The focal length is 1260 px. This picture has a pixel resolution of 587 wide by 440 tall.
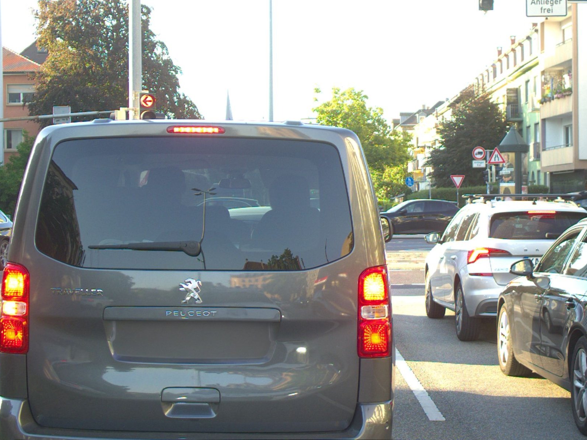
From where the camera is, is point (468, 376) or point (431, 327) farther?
point (431, 327)

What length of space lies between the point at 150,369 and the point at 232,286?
0.51 metres

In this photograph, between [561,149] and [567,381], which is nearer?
[567,381]

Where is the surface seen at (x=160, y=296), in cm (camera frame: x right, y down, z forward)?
(-58, 33, 550)

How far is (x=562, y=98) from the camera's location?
71176mm

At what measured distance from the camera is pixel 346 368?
18.1 ft

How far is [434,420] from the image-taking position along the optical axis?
8.79 meters

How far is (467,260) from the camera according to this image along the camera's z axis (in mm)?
14111

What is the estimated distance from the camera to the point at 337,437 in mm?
5549

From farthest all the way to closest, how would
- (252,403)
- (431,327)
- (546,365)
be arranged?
1. (431,327)
2. (546,365)
3. (252,403)

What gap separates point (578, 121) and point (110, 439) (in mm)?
69375

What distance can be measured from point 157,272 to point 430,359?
7.04m

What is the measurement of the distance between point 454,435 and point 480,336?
5.25 m

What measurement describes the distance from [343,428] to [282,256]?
796 mm

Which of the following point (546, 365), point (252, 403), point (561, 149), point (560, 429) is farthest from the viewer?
point (561, 149)

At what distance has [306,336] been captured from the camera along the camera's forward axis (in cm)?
548

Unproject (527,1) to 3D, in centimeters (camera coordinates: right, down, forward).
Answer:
(413, -382, 2215)

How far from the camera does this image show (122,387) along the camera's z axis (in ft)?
18.0

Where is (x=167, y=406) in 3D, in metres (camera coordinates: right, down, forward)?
(-0.55, 0.81, 5.47)

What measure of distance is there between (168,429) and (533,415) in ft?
14.4

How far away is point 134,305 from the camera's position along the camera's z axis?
18.0 feet

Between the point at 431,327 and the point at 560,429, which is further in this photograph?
the point at 431,327

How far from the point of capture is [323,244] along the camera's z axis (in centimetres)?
562
